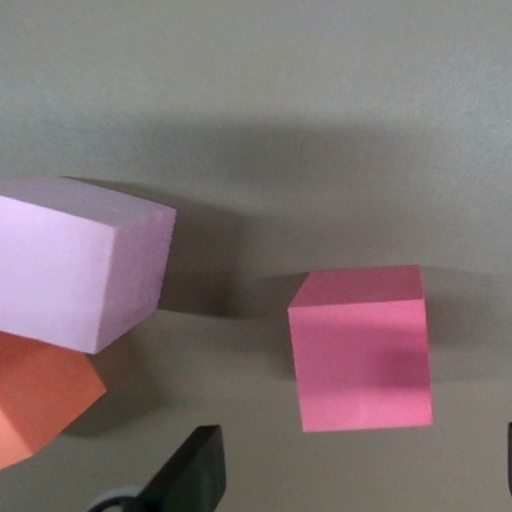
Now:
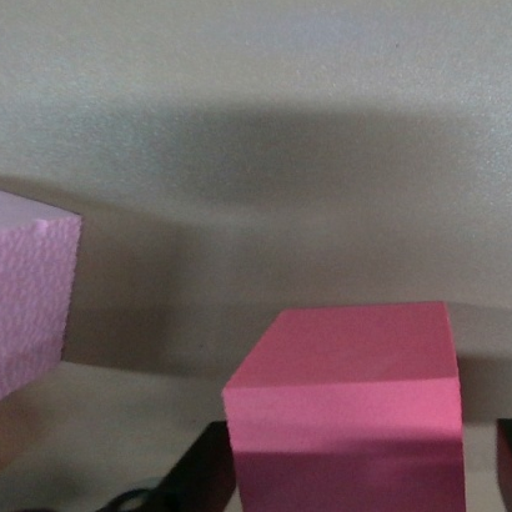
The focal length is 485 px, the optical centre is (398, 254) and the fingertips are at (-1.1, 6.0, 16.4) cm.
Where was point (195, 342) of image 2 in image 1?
[250, 295]
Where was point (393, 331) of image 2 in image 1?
[386, 280]
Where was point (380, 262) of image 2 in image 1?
[375, 239]
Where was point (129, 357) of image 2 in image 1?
[204, 306]
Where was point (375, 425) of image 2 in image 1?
[377, 325]
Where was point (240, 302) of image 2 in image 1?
[281, 267]
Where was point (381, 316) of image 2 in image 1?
[378, 272]
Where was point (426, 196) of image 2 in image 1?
[405, 195]
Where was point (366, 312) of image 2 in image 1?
[367, 271]
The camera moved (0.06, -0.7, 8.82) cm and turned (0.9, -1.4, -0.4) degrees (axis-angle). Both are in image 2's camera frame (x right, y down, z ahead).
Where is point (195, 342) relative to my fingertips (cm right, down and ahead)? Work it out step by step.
In image 1: (250, 295)
Lens distortion: small
Corrected for the turn = (250, 295) rotated by (-0.9, 1.4, 0.4) degrees = (262, 301)
Parallax in x = 262 - 195 = 67 px
Pixels from centre = 262 - 398 = -136 px
Depth = (focal length * move right - pixels from centre * move ahead) / parallax = (485 * 0.06 - (-136) * 8.82) / 67 = (29.1 - (-1199.52)) / 67 = 1228.62 / 67 = 18.3 cm
Right of the camera = (x - centre x) * depth / focal length = (195 - 398) * 18.3 / 485 = -7.7 cm
Down from the camera = (y - centre y) * depth / focal length = (342 - 254) * 18.3 / 485 = 3.3 cm
From the fingertips = (right, down, depth) - fingertips = (-7.7, 3.3, 18.3) - (-1.1, 6.0, 16.4) = (-6.6, -2.7, 1.9) cm
Is that point where the fingertips would close? no
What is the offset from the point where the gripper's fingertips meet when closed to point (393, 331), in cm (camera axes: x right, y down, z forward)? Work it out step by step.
In image 1: (386, 280)
Lens distortion: small
Corrected for the turn = (386, 280) rotated by (-0.9, 1.4, 0.4) degrees = (398, 288)
Parallax in y = 288 - 331 = -43 px
Pixels from centre = 288 - 254 = 34 px
Depth = (focal length * move down - pixels from centre * move ahead) / parallax = (485 * (-0.7) - 34 * 8.82) / (-43) = (-339.5 - 299.88) / (-43) = -639.38 / (-43) = 14.9 cm
Right of the camera = (x - centre x) * depth / focal length = (393 - 398) * 14.9 / 485 = -0.2 cm
Down from the camera = (y - centre y) * depth / focal length = (331 - 254) * 14.9 / 485 = 2.4 cm
From the fingertips = (right, down, depth) - fingertips = (-0.2, 2.4, 14.9) - (-1.1, 6.0, 16.4) = (0.9, -3.6, -1.5) cm
Is that point where the fingertips would close? no
